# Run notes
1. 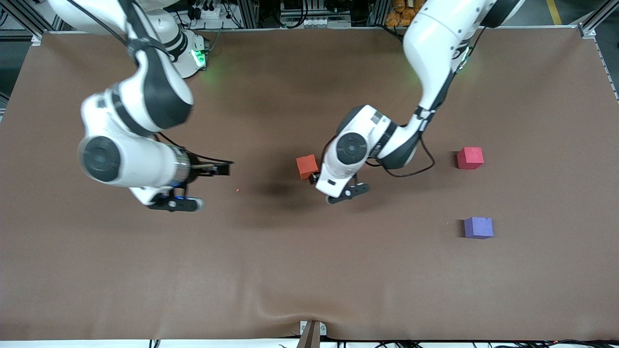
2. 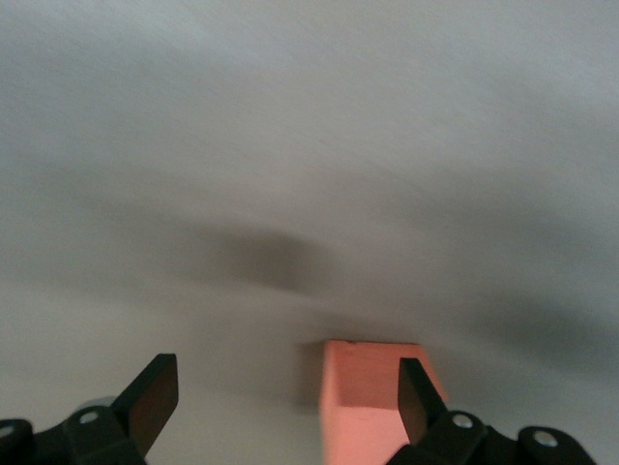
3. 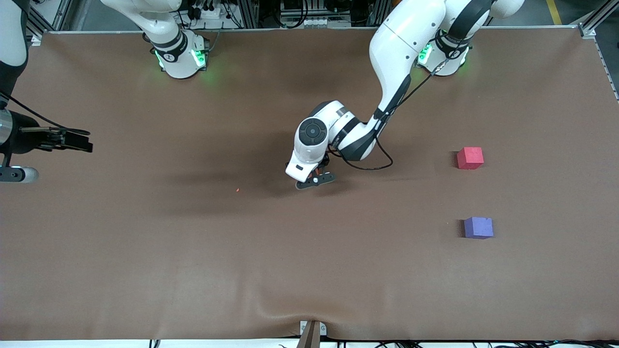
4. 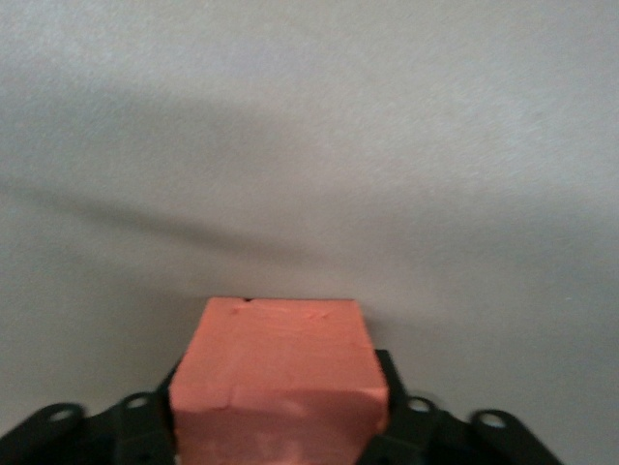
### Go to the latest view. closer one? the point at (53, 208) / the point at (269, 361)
The point at (269, 361)

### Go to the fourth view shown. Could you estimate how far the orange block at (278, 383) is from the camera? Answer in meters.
0.107 m

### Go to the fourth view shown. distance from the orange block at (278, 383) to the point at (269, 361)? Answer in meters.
0.010 m

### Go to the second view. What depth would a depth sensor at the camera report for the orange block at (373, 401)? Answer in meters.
0.192 m

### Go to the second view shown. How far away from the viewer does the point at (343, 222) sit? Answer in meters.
0.217 m

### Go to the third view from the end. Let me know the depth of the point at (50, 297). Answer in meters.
0.231 m

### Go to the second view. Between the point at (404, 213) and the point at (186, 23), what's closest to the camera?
The point at (186, 23)

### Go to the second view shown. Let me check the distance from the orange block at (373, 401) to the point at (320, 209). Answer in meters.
0.106 m

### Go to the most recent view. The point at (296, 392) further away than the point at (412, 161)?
No

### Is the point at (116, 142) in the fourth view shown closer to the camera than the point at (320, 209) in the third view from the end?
Yes

